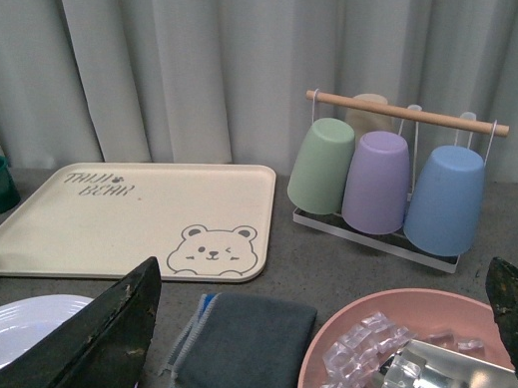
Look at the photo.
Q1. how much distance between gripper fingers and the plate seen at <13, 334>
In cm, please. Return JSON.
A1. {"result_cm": 42.3}

